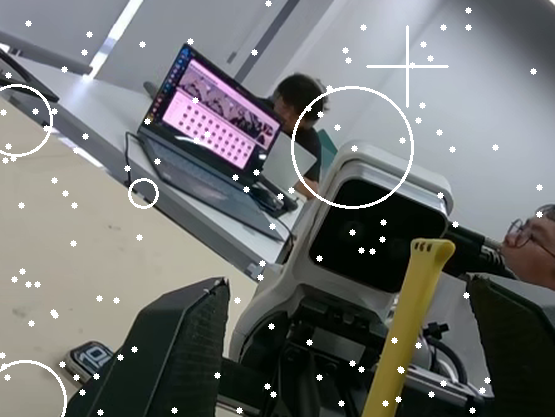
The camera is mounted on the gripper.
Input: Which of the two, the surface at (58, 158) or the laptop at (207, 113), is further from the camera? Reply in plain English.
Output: Depth comparison of the surface at (58, 158) and the laptop at (207, 113): the farther is the laptop at (207, 113).
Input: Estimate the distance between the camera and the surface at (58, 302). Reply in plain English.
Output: The image puts the surface at (58, 302) at a depth of 36.6 centimetres.
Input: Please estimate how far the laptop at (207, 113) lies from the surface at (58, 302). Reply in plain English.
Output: The distance separating the laptop at (207, 113) and the surface at (58, 302) is roughly 105.2 centimetres.
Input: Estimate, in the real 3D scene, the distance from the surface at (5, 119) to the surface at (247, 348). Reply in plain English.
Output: The surface at (247, 348) lies at a distance from the surface at (5, 119) of about 56.9 centimetres.
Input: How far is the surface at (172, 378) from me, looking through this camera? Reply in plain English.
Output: Relative to the camera, the surface at (172, 378) sits at a depth of 6.7 centimetres.
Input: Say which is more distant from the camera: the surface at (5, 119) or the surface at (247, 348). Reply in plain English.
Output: Of the surface at (5, 119) and the surface at (247, 348), the more remote from the camera is the surface at (5, 119).
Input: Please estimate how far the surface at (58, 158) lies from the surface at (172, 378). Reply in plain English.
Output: The direct distance between the surface at (58, 158) and the surface at (172, 378) works out to 61.8 centimetres.
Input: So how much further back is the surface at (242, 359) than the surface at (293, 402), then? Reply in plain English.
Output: Relative to the surface at (293, 402), the surface at (242, 359) is further back by 5.5 centimetres.
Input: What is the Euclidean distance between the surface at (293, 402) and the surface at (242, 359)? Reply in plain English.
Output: Between the surface at (293, 402) and the surface at (242, 359), the distance is 5.8 centimetres.
